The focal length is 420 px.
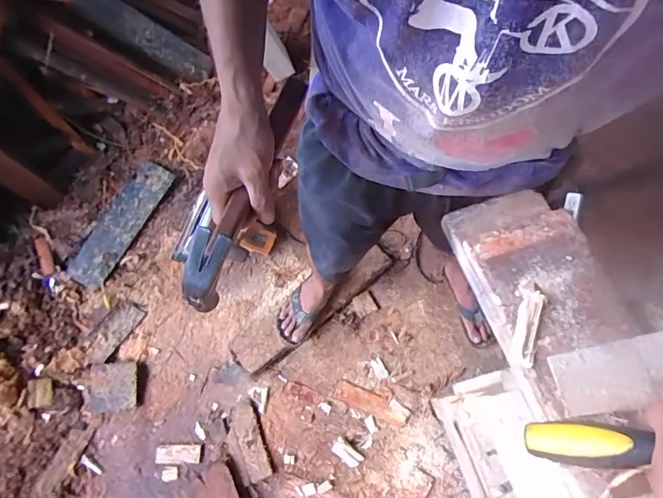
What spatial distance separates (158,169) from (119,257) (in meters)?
0.289

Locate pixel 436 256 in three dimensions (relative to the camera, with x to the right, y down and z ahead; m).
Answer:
(0.319, 0.022, 1.278)

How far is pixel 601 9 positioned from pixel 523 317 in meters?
0.288

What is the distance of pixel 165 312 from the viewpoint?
1.229m

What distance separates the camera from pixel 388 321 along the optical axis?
1.230 meters

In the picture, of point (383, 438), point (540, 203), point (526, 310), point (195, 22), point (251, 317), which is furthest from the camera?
point (195, 22)

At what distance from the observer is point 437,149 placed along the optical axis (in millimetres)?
381

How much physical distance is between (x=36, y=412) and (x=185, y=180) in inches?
29.41

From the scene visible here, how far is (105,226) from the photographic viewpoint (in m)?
1.246

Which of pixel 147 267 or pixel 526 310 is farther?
pixel 147 267

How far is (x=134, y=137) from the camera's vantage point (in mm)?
1305

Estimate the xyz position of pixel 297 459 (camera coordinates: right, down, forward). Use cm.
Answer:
(-8.9, 55.1, 110.3)

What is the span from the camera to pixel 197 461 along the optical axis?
1.117 meters

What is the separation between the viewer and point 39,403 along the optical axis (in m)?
1.127

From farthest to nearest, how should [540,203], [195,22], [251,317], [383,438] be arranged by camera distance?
[195,22] → [251,317] → [383,438] → [540,203]

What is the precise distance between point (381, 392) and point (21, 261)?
108.3 centimetres

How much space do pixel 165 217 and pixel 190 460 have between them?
0.686m

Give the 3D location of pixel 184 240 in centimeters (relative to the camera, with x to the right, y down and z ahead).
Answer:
(-42.7, -2.5, 121.9)

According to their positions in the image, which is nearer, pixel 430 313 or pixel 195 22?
pixel 430 313

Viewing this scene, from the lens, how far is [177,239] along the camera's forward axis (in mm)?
1260

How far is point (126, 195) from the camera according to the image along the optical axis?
1.257 m

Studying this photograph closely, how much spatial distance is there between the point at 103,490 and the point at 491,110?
4.307 ft
